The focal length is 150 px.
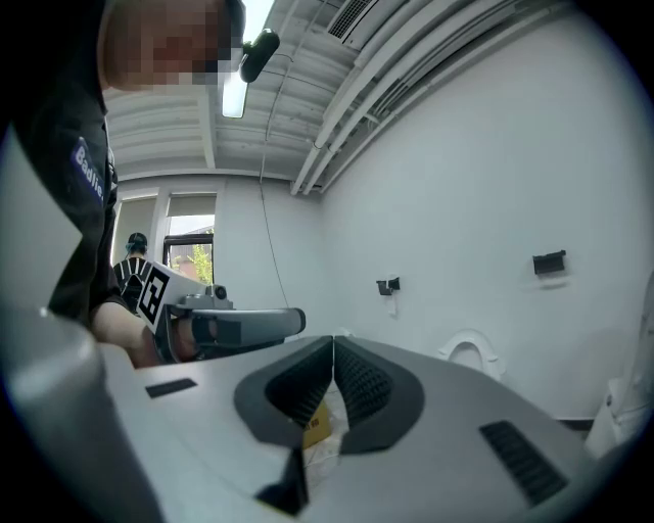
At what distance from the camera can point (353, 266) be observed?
1.778 metres

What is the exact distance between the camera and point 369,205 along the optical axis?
4.987ft

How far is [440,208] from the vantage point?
0.915 metres

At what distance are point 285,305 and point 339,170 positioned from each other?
1878 millimetres

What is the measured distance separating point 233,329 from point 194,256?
8.169 feet

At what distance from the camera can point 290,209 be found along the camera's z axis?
7.179 ft

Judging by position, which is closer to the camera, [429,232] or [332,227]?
[429,232]

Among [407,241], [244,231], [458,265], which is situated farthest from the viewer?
[244,231]

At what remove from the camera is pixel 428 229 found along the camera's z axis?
3.306ft

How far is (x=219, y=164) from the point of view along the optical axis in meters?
1.619

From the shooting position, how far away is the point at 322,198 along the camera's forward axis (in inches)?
94.32

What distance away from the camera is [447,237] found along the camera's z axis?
89.3 cm

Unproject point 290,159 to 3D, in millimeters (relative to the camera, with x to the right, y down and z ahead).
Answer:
(-591, -1454, 2003)

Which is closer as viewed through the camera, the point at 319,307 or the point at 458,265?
the point at 458,265

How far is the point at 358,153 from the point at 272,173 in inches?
47.82

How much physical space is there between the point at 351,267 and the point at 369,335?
0.807 metres

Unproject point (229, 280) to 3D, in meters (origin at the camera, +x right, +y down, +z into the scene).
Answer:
(-1.217, 0.263, 1.645)

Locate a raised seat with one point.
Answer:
(471, 351)
